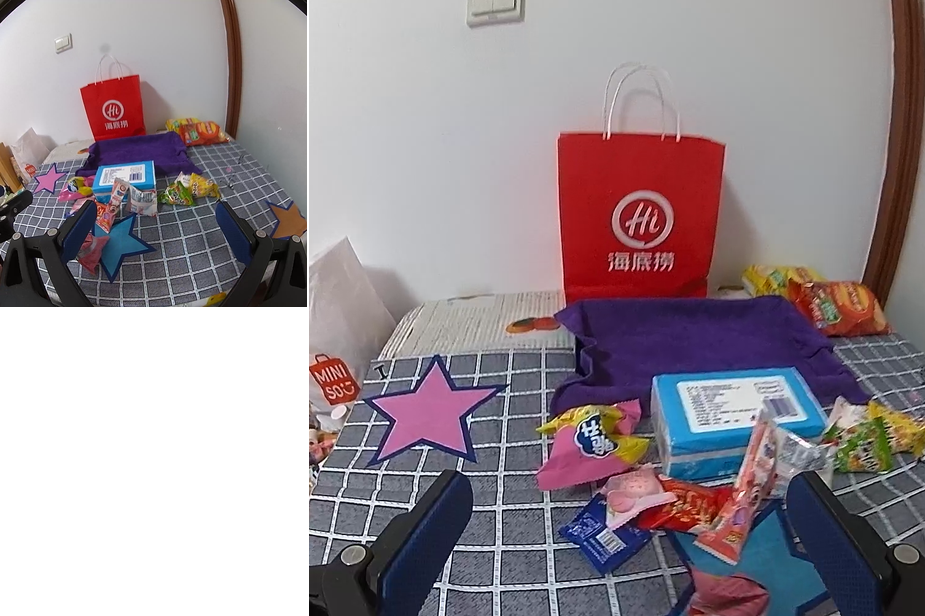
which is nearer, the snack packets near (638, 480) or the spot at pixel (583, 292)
The snack packets near (638, 480).
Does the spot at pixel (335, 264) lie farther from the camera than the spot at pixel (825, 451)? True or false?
True.
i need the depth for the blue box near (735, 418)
About 30.2 centimetres.
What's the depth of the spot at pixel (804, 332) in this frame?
About 49.0 centimetres.
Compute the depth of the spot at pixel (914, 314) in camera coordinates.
About 64.1 centimetres.
